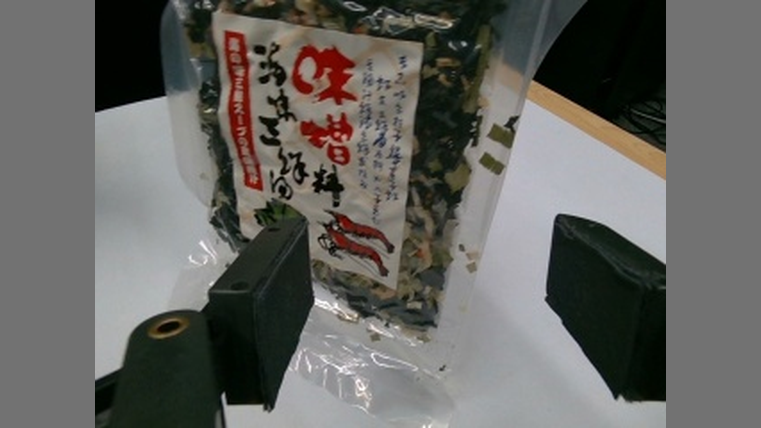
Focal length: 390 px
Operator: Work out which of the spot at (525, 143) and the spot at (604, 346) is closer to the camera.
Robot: Of the spot at (525, 143) and the spot at (604, 346), the lower depth value goes to the spot at (604, 346).
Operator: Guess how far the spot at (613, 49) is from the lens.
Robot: The distance between the lens and the spot at (613, 49) is 132.9 centimetres.
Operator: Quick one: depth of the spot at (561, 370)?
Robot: From the lens, the spot at (561, 370) is about 23.2 centimetres away.
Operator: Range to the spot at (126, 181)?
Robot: The scene depth at the spot at (126, 181) is 36.5 centimetres.
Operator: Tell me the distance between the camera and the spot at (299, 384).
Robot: By my estimate, the spot at (299, 384) is 23.1 centimetres from the camera.
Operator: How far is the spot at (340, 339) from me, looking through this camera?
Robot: From where the picture was taken, the spot at (340, 339) is about 25.0 centimetres away.
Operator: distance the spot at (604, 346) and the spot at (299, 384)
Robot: Taking depth into account, the spot at (604, 346) and the spot at (299, 384) are 19.6 centimetres apart.
